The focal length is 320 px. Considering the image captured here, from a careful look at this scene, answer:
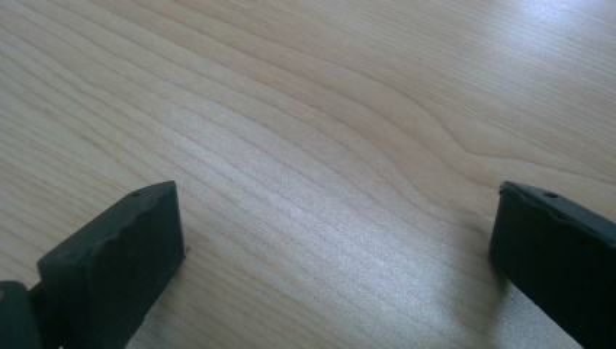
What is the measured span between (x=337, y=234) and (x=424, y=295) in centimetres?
3.1

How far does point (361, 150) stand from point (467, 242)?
4.5 centimetres

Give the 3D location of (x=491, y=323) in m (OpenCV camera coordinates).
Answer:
(0.052, 0.042, 0.089)

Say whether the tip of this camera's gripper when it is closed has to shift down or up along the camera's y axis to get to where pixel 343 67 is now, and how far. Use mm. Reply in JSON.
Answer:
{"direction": "up", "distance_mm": 50}

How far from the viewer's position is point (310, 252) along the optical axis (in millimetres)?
97

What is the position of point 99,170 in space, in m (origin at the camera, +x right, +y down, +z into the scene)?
(-0.072, -0.001, 0.108)

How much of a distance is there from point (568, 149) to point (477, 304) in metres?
0.07

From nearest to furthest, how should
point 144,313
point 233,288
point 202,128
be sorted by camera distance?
point 144,313, point 233,288, point 202,128

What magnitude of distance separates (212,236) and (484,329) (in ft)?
0.27

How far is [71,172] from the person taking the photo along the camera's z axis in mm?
108

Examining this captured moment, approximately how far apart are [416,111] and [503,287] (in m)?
0.07

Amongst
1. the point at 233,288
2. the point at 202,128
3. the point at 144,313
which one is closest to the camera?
the point at 144,313

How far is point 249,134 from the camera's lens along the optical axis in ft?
0.38

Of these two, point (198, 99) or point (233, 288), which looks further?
point (198, 99)

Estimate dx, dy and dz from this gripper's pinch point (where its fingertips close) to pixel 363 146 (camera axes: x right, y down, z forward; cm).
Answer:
(1.1, -1.7, 0.1)

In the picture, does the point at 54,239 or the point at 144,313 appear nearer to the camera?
the point at 144,313

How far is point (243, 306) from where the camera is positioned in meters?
0.09

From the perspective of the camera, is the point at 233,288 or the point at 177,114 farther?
the point at 177,114

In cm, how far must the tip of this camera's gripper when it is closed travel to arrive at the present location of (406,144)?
3.2

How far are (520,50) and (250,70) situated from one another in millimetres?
116

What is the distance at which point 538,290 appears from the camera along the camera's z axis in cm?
7.1

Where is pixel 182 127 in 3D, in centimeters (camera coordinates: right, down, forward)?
(-4.6, -1.7, 11.6)

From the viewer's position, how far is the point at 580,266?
0.06 metres

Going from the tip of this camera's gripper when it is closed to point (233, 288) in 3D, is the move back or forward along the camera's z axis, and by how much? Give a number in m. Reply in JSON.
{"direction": "back", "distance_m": 0.020}

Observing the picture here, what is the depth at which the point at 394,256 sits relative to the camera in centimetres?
9.7

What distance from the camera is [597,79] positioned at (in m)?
0.13

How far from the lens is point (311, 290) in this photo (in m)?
0.09
